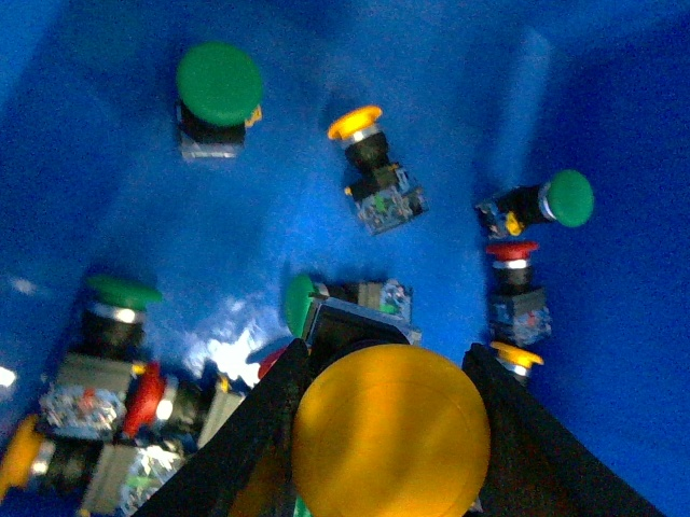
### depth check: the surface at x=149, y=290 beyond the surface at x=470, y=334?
no

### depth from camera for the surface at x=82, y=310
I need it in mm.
207 mm

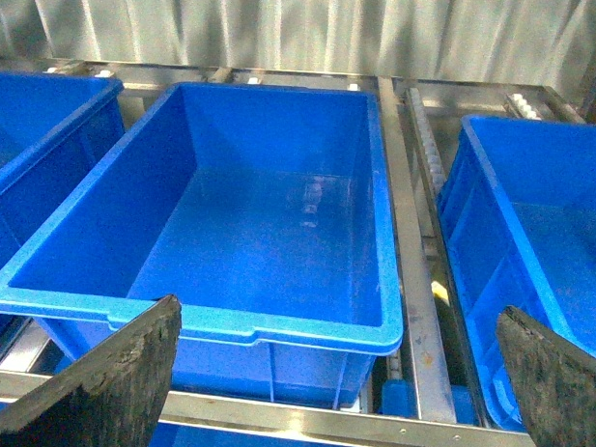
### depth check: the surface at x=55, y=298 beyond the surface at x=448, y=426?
no

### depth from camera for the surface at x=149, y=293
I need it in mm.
516 mm

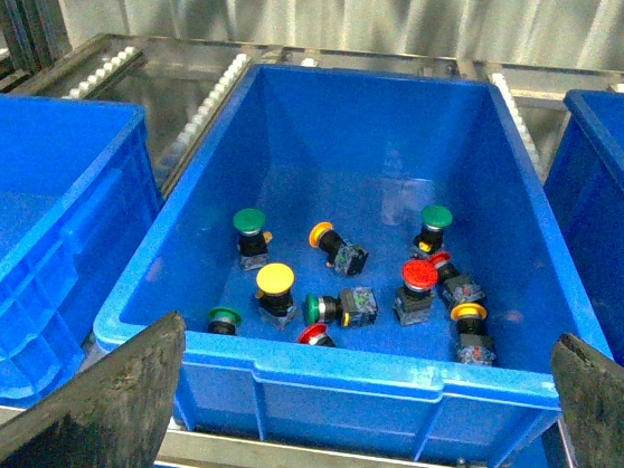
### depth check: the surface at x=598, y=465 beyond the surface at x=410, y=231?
no

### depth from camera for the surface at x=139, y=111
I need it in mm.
535 mm

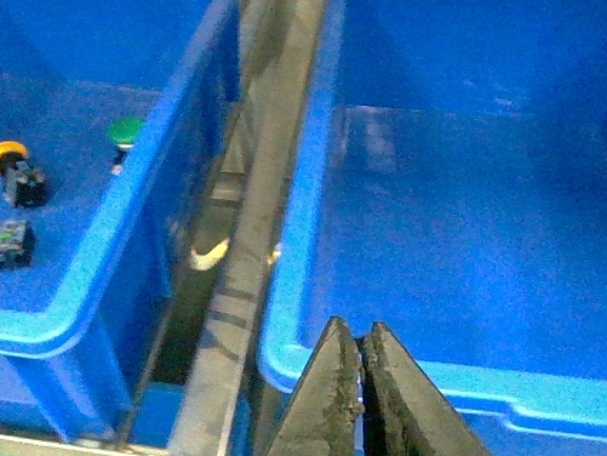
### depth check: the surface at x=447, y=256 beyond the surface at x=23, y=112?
no

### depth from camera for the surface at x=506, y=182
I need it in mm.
625 mm

